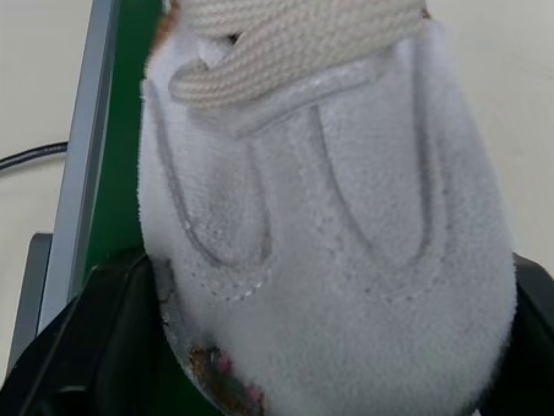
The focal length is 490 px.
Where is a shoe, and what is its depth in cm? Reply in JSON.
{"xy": [324, 225], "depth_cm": 6.8}
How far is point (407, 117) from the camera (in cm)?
6.8
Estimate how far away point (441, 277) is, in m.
0.06
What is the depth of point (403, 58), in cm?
6.8
